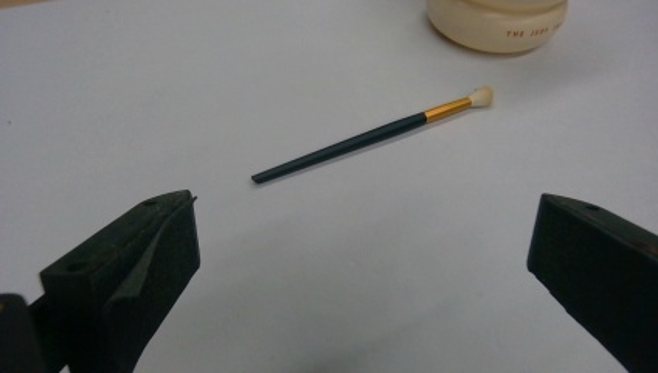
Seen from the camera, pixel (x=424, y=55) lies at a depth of 254 mm.
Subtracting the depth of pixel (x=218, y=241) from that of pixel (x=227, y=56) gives 88 mm.
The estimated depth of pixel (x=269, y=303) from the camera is 146 mm.
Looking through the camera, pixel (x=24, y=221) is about 167 mm away.
